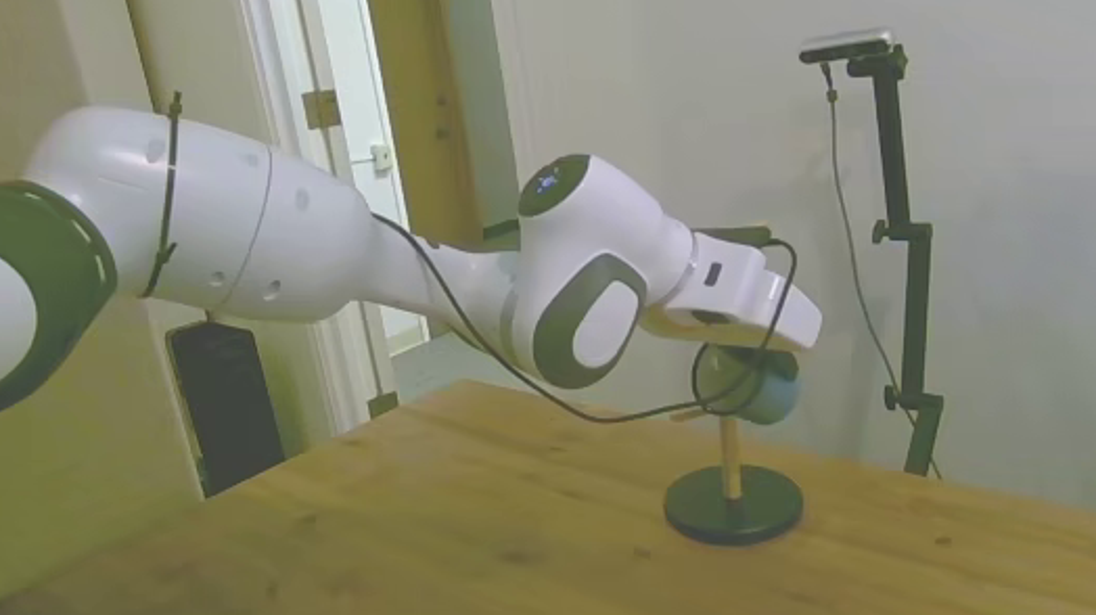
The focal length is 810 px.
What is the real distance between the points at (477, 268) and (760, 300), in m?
0.238
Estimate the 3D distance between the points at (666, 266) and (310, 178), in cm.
29.5
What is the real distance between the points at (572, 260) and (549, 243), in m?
0.021
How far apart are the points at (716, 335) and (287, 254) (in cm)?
41.6
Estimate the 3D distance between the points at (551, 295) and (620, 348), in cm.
6.8
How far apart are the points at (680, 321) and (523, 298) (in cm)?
14.6
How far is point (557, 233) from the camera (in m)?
0.611
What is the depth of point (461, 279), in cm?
68.3
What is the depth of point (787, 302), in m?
0.671
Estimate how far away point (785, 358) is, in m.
0.791
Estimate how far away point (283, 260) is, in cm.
46.9
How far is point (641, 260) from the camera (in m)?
0.646
